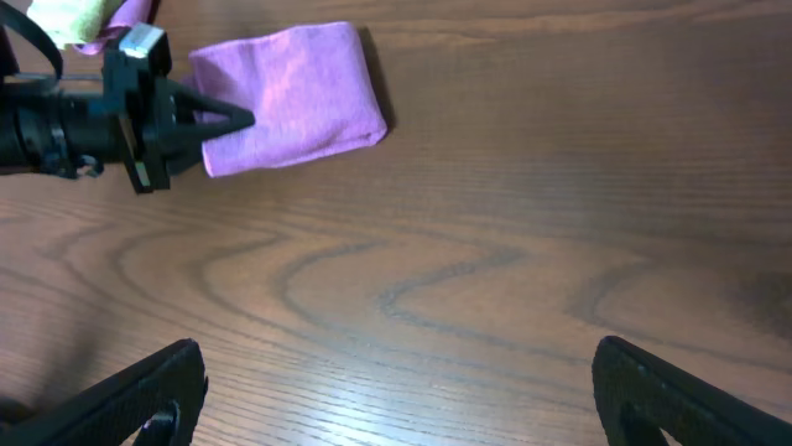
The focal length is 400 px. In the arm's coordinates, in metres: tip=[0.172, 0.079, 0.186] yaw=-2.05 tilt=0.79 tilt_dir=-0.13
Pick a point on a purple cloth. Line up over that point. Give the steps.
Purple cloth: pixel (290, 74)
Going straight down, the gripper lands at: (488, 354)
Gap right in the image ≈ -0.146 m
Gap up in the image ≈ 0.224 m
Image right, in the arm's axes = (cos(yaw), sin(yaw)) = (cos(-2.05), sin(-2.05)) = (-0.461, -0.887)
Image up, in the arm's axes = (-sin(yaw), cos(yaw)) = (0.887, -0.461)
Move = gap right × image right + gap up × image up = -0.146 × (-0.461, -0.887) + 0.224 × (0.887, -0.461) = (0.266, 0.026) m
Goal = tip + move = (0.172, 0.079) + (0.266, 0.026) = (0.438, 0.105) m
Distance to move = √(0.266² + 0.026²) = 0.267 m
Lined up already (within 0.02 m)? 0.267 ≥ 0.02, so no
